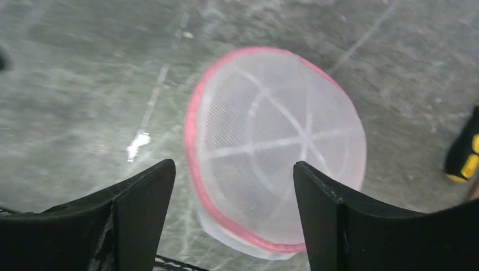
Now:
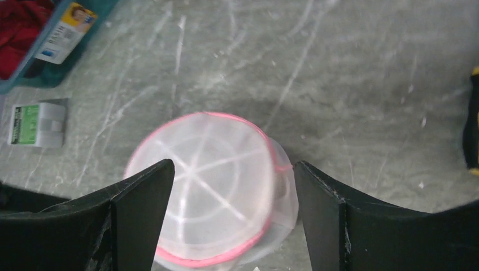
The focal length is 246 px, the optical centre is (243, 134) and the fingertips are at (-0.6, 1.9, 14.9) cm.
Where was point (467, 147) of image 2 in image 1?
[452, 156]
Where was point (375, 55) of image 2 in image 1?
[429, 58]
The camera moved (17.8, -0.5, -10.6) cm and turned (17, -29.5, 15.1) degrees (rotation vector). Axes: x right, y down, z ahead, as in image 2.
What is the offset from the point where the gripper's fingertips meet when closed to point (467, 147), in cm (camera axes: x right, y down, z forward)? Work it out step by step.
Match in image 1: (452, 156)
Lens distortion: small
With the camera's turn undone = (452, 156) rotated by (-17, 29.5, -15.1) degrees = (966, 147)
Parallax in x = 966 - 467 = 499 px
Pixels from centre = 966 - 243 = 723 px
Depth = (focal length * move right - pixels from centre * move ahead) / parallax = (246 * 17.8 - 723 * (-10.6)) / 499 = (4378.8 - (-7663.8)) / 499 = 12042.6 / 499 = 24.1 cm
Right of the camera ~ 22.2 cm
Down from the camera ~ 1.3 cm
Offset = (right, down, depth) - fingertips = (22.2, 1.3, 24.1) - (-0.6, 1.9, 14.9) = (22.8, -0.6, 9.2) cm
Between the fingers? no
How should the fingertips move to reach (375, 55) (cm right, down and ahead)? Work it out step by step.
Match in image 1: (429, 58)
Lens distortion: small
With the camera's turn undone = (429, 58) rotated by (-17, 29.5, -15.1) degrees = (692, 5)
Parallax in x = 692 - 375 = 317 px
Pixels from centre = 692 - 243 = 449 px
Depth = (focal length * move right - pixels from centre * move ahead) / parallax = (246 * 17.8 - 449 * (-10.6)) / 317 = (4378.8 - (-4759.4)) / 317 = 9138.2 / 317 = 28.8 cm
Right of the camera ~ 15.6 cm
Down from the camera ~ -9.3 cm
Offset = (right, down, depth) - fingertips = (15.6, -9.3, 28.8) - (-0.6, 1.9, 14.9) = (16.2, -11.2, 13.9) cm
Between the fingers? no
